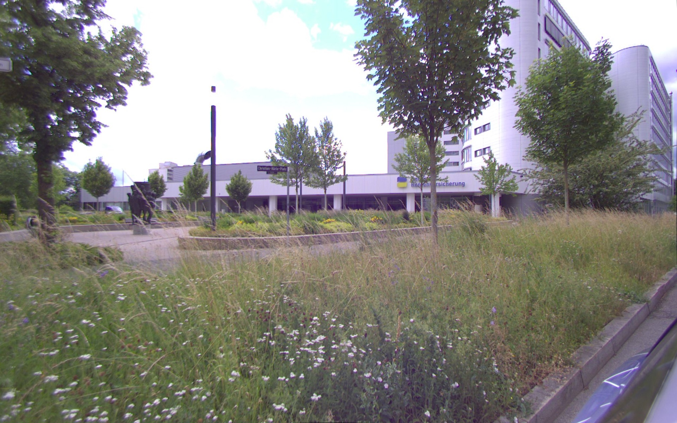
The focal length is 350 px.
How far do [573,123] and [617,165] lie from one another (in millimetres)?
8917

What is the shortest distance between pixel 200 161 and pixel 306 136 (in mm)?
52217

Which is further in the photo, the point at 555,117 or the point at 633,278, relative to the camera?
the point at 555,117

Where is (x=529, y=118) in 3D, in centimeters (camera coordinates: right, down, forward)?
(708, -311, 1266)

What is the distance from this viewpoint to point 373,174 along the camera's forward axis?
44980mm

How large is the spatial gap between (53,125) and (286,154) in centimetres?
1299

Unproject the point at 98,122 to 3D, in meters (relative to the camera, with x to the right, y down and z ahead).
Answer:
(-8.22, -2.83, 12.20)

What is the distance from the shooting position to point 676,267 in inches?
317

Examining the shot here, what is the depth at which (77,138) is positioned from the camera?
401 inches

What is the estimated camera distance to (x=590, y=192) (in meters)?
18.2

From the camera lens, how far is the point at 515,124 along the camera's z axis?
42.6 feet

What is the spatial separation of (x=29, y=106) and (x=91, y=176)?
84.2 feet

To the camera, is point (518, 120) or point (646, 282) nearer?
point (646, 282)

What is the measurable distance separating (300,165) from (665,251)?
17383 millimetres

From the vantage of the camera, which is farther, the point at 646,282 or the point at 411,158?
the point at 411,158

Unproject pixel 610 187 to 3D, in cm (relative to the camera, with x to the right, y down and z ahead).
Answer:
(1359, -94, 1719)

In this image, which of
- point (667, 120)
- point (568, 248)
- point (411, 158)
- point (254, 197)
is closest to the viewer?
point (568, 248)

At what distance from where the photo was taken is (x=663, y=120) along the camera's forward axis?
75.9 m

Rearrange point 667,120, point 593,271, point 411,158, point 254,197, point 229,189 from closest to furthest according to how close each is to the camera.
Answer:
point 593,271 → point 411,158 → point 229,189 → point 254,197 → point 667,120

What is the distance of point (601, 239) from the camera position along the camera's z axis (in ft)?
26.9

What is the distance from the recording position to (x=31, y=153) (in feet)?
31.3

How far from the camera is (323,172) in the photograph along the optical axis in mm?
24254

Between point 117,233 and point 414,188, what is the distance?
31.9m
